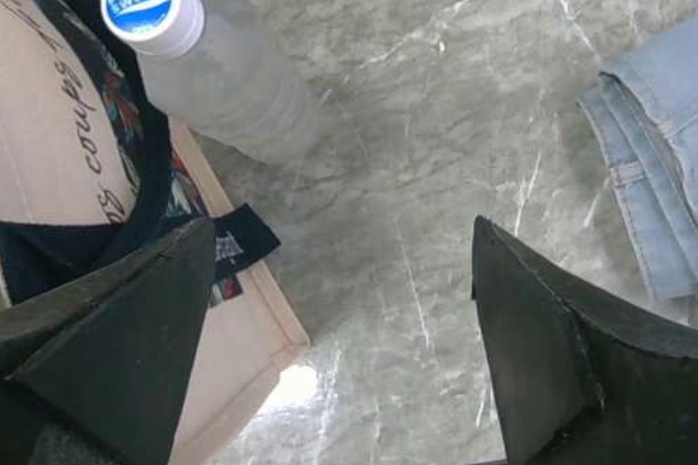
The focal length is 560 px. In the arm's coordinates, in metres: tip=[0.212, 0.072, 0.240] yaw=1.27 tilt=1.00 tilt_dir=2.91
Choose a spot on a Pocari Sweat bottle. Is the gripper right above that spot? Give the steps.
Pocari Sweat bottle: pixel (218, 72)
Spot straight below the gripper: (391, 233)
Offset right in the picture ≈ -0.061 m
Offset up in the picture ≈ 0.066 m
Picture right, in the arm's axes = (cos(yaw), sin(yaw)) = (cos(1.27), sin(1.27)) = (0.296, 0.955)
Picture up, in the arm's axes = (-sin(yaw), cos(yaw)) = (-0.955, 0.296)
Move = offset right * picture right + offset up * picture up = -0.061 * (0.296, 0.955) + 0.066 * (-0.955, 0.296) = (-0.081, -0.039) m
Goal = tip + move = (0.212, 0.072) + (-0.081, -0.039) = (0.131, 0.033) m
Distance to move = sqrt((-0.081)^2 + (-0.039)^2) = 0.090 m
Lined up (within 0.02 m)? 0.090 >= 0.02, so no
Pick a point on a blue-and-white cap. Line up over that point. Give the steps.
Blue-and-white cap: pixel (149, 9)
Spot straight below the gripper: (391, 233)
Offset right in the picture ≈ -0.071 m
Offset up in the picture ≈ 0.076 m
Picture right, in the arm's axes = (cos(yaw), sin(yaw)) = (cos(1.27), sin(1.27)) = (0.296, 0.955)
Picture up, in the arm's axes = (-sin(yaw), cos(yaw)) = (-0.955, 0.296)
Move = offset right * picture right + offset up * picture up = -0.071 * (0.296, 0.955) + 0.076 * (-0.955, 0.296) = (-0.094, -0.045) m
Goal = tip + move = (0.212, 0.072) + (-0.094, -0.045) = (0.118, 0.027) m
Distance to move = sqrt((-0.094)^2 + (-0.045)^2) = 0.104 m
Lined up to begin with (within 0.02 m)? 0.104 >= 0.02, so no
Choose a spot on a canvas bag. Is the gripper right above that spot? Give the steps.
Canvas bag: pixel (7, 82)
Spot straight below the gripper: (391, 233)
Offset right in the picture ≈ -0.109 m
Offset up in the picture ≈ 0.047 m
Picture right, in the arm's axes = (cos(yaw), sin(yaw)) = (cos(1.27), sin(1.27)) = (0.296, 0.955)
Picture up, in the arm's axes = (-sin(yaw), cos(yaw)) = (-0.955, 0.296)
Move = offset right * picture right + offset up * picture up = -0.109 * (0.296, 0.955) + 0.047 * (-0.955, 0.296) = (-0.077, -0.090) m
Goal = tip + move = (0.212, 0.072) + (-0.077, -0.090) = (0.135, -0.018) m
Distance to move = sqrt((-0.077)^2 + (-0.090)^2) = 0.118 m
Lined up (within 0.02 m)? 0.118 >= 0.02, so no
